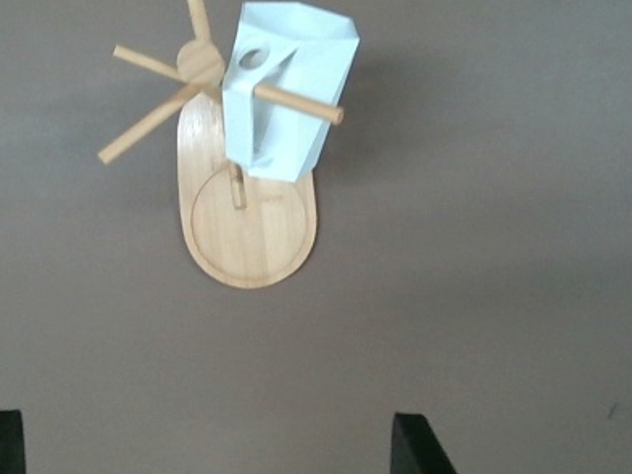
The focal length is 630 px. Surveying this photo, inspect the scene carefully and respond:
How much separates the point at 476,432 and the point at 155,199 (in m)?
0.41

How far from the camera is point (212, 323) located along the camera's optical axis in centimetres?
65.4

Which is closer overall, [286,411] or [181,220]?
[181,220]

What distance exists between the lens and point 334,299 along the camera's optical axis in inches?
25.80

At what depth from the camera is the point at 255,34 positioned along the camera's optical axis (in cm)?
37.4

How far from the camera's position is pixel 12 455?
0.14 m

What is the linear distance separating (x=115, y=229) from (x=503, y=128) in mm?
408

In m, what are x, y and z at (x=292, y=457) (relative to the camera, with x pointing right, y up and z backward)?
(-0.027, -0.235, -0.676)

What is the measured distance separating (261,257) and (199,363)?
135 millimetres

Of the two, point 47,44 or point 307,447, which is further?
point 307,447

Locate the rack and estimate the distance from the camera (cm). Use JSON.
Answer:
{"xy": [245, 224], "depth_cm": 63.2}

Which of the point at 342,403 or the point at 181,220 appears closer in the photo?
the point at 181,220

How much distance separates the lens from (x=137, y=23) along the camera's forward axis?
61.1cm

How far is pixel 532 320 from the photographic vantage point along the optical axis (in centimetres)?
66.7

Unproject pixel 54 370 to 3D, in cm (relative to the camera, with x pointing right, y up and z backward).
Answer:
(-28.3, -14.4, -65.2)

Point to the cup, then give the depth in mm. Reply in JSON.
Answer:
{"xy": [310, 66], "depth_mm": 386}

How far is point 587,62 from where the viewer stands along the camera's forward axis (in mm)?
636

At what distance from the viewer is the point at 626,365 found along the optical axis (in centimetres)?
67.7

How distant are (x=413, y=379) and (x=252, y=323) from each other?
17.8 cm
